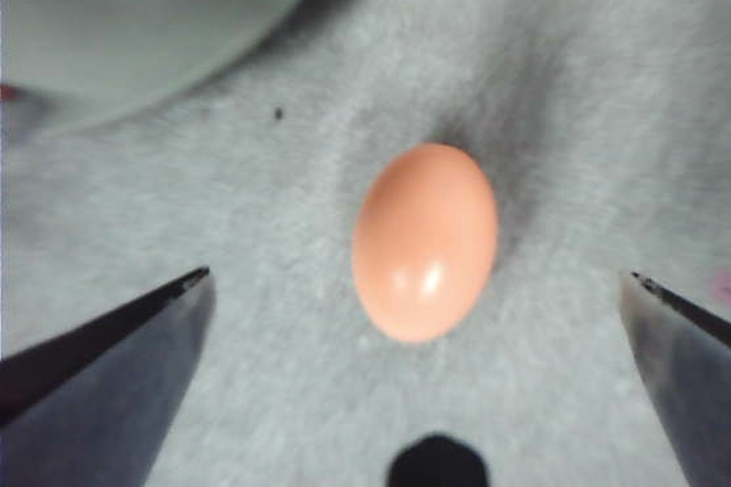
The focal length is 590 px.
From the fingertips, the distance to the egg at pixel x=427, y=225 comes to 3 centimeters.
